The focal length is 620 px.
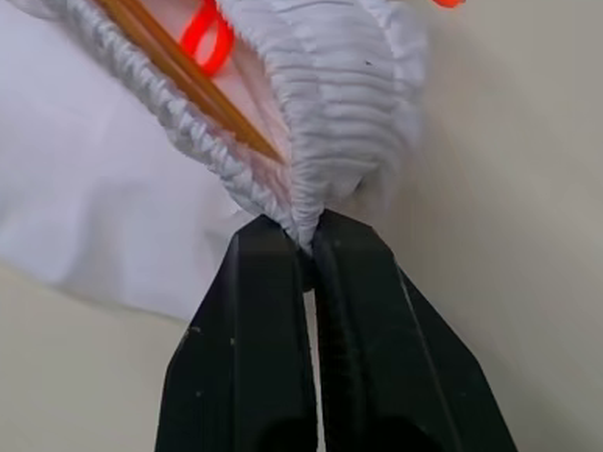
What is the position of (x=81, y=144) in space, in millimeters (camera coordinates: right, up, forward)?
(-73, 27, 198)

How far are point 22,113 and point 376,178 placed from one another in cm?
14.9

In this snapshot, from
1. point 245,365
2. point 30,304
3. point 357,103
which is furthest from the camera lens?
point 30,304

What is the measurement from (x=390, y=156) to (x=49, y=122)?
143 millimetres

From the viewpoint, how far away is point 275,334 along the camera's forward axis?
67mm

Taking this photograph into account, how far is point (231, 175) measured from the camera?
0.289 ft

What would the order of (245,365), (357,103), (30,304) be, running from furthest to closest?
(30,304) > (357,103) > (245,365)

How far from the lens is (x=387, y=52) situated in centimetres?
10.1

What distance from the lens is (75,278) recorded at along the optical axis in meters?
0.19

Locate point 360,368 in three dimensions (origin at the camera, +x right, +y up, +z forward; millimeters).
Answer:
(6, -14, 65)

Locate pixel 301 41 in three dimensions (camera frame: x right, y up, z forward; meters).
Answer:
(0.000, 0.028, 0.091)

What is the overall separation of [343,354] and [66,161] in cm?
15.7

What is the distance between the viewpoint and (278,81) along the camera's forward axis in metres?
0.09

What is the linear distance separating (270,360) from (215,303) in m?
0.01

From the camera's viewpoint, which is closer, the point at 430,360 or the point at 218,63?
the point at 430,360

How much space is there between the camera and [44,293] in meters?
0.19

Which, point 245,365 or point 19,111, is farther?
point 19,111

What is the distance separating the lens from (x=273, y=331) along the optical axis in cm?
6.7

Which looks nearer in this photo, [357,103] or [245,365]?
[245,365]

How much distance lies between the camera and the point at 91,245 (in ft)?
0.63

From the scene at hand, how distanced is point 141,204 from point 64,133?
0.04m

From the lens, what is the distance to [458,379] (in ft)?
0.22
